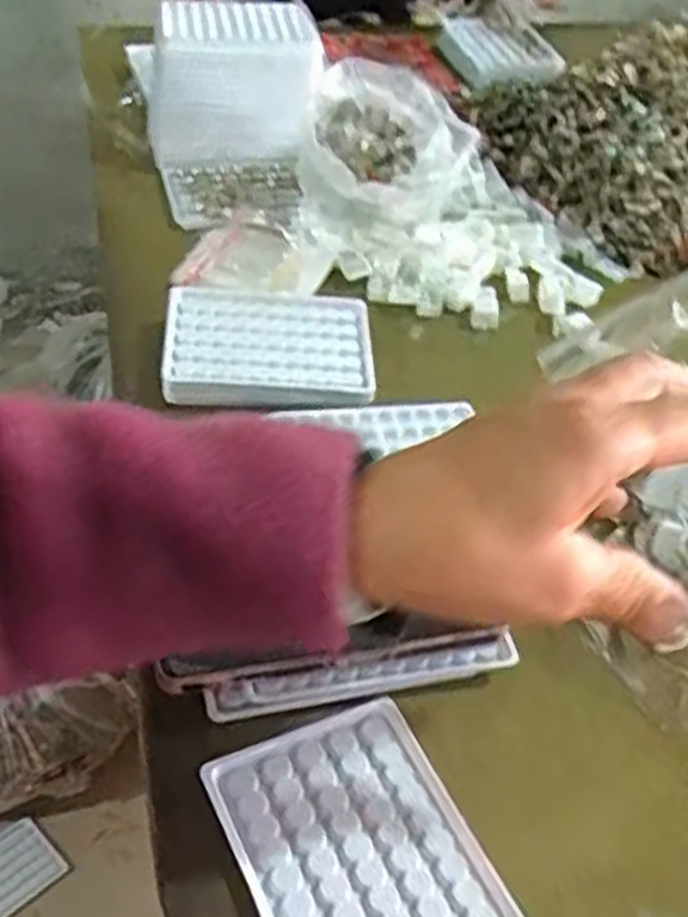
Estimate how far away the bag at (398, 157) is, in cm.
66.5
